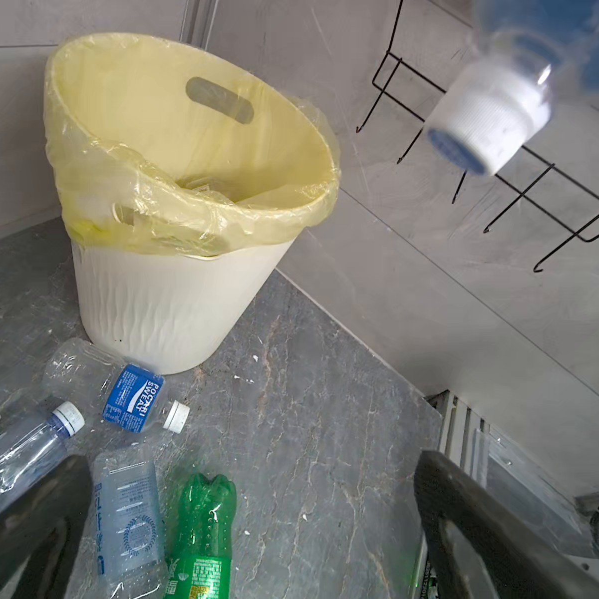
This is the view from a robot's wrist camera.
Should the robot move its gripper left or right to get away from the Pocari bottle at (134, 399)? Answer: Right
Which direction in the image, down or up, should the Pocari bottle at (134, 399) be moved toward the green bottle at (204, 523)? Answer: Down
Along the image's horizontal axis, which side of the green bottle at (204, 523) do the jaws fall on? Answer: Right
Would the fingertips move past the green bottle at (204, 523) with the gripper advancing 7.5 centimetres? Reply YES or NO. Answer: NO
